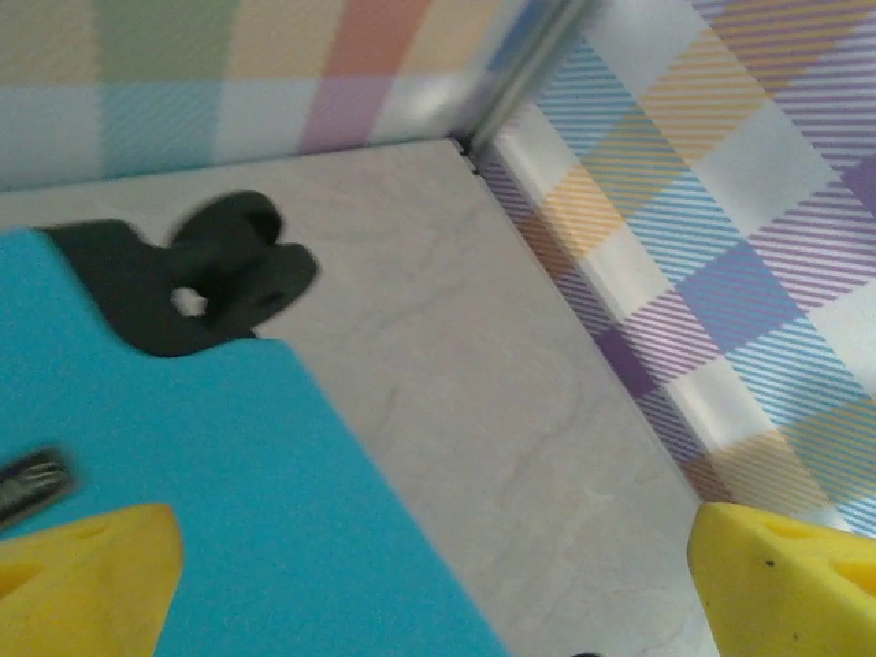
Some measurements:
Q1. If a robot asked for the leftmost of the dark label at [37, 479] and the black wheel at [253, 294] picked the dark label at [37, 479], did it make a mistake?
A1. No.

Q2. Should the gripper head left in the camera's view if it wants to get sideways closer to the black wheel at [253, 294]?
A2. Yes.

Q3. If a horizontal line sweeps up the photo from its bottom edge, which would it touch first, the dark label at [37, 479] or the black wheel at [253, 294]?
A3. The dark label.

